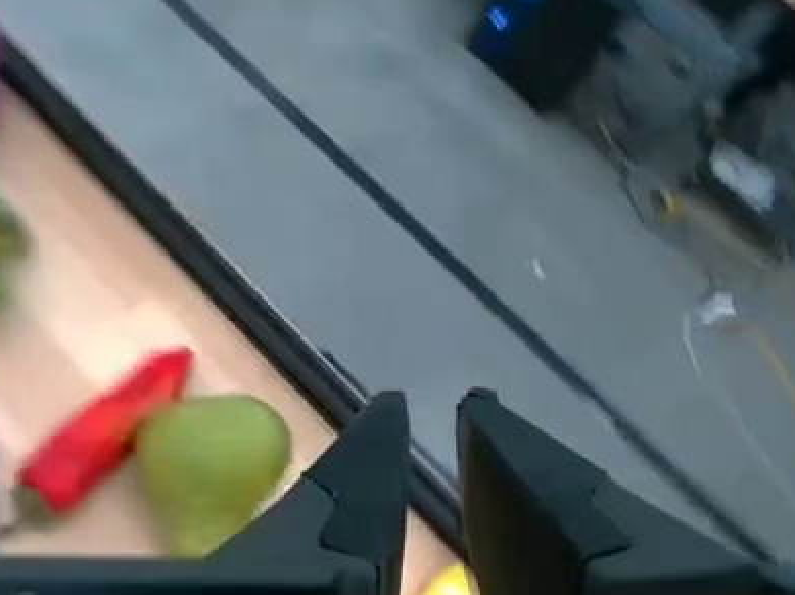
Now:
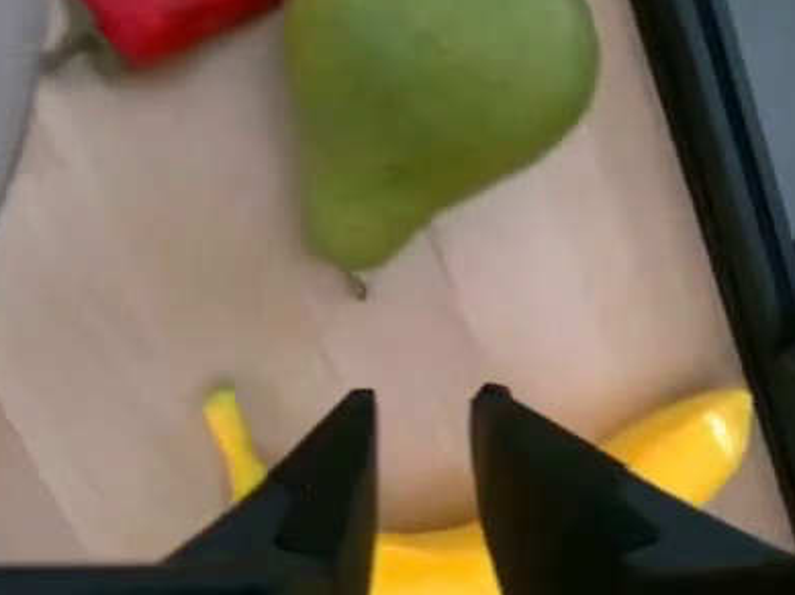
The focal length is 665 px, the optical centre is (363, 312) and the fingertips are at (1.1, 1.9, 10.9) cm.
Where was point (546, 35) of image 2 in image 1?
[259, 425]
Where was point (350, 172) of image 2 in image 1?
[193, 512]
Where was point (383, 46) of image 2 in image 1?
[190, 454]
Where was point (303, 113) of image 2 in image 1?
[161, 497]
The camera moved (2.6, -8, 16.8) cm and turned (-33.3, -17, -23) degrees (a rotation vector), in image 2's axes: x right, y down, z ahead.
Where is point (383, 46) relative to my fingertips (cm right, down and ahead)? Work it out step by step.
Match in image 1: (190, 454)
Lens distortion: small
With the camera's turn undone = (190, 454) rotated by (33.3, 17, 23) degrees = (425, 20)
Disparity in x = 425 - 383 = 42 px
Pixels from centre = 425 - 363 = 62 px
Depth = (focal length × move right - pixels from centre × move ahead) / disparity = (665 × 2.6 - 62 × 16.8) / 42 = (1729 - 1041.6) / 42 = 687.4 / 42 = 16.4 cm
Right of the camera = (x - centre x) × depth / focal length = (383 - 363) × 16.4 / 665 = 0.5 cm
Down from the camera = (y - centre y) × depth / focal length = (46 - 312) × 16.4 / 665 = -6.6 cm
Offset = (right, down, depth) - fingertips = (0.5, -6.6, 16.4) - (1.1, 1.9, 10.9) = (-0.6, -8.5, 5.5) cm
If I closed now, would that point be between the fingertips? no
